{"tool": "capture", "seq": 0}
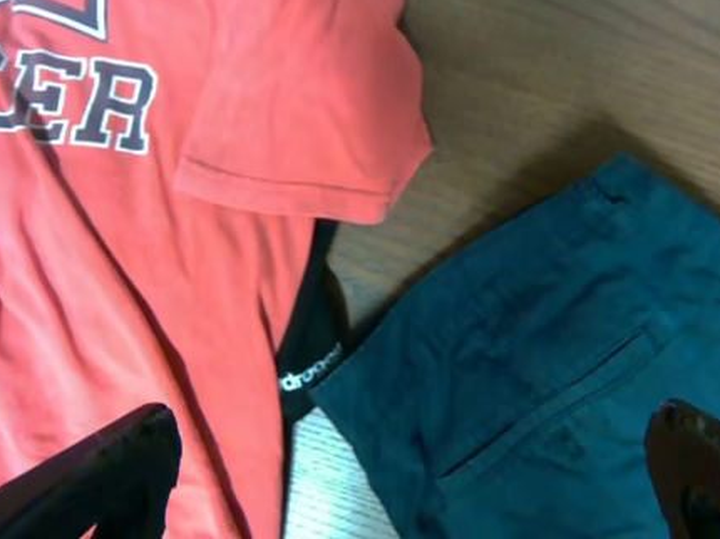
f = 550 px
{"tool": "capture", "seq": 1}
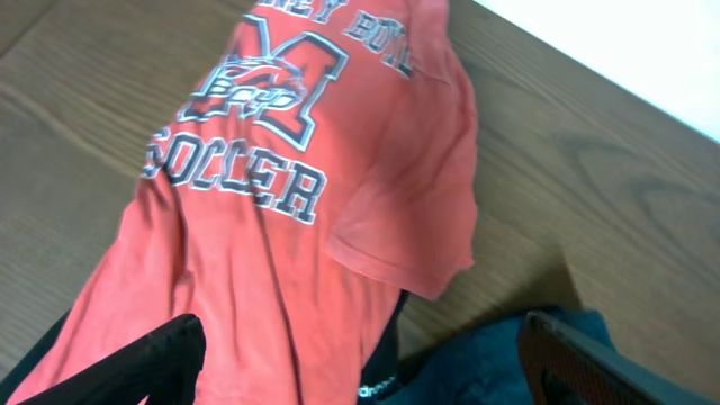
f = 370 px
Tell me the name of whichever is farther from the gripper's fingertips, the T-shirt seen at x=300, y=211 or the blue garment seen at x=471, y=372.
the blue garment
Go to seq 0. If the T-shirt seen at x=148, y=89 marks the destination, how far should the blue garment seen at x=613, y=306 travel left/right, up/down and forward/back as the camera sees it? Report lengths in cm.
left by 24.9 centimetres, then up by 11.7 centimetres, then forward by 0.7 centimetres
